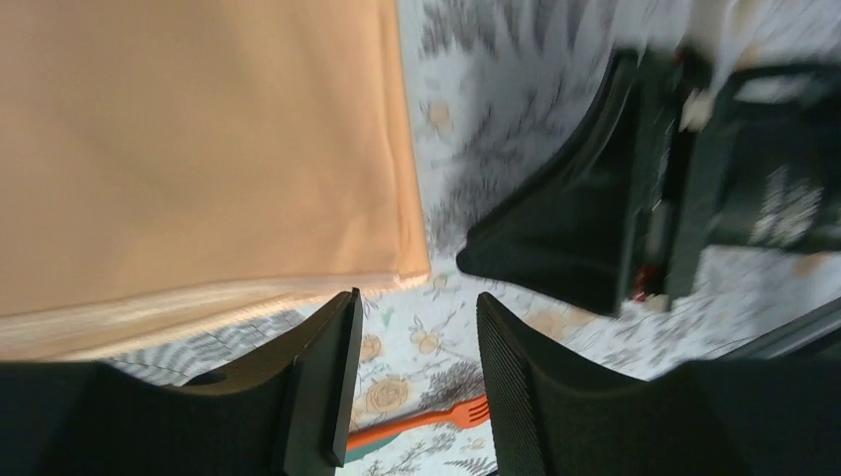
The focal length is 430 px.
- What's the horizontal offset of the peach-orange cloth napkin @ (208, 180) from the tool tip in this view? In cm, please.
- 9.3 centimeters left
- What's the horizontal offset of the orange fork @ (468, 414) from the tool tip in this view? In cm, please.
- 3.2 centimeters right
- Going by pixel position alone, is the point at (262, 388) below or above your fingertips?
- below
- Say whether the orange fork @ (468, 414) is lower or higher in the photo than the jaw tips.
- lower
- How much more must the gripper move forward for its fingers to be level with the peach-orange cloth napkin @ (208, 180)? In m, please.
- around 0.060 meters
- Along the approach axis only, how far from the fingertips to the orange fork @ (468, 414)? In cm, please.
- around 1.0 centimeters
